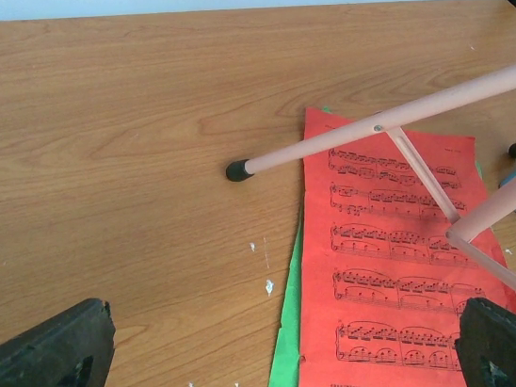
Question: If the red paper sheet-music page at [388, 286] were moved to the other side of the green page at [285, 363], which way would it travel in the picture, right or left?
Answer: left

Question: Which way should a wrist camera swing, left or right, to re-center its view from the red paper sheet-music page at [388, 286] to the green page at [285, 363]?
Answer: left

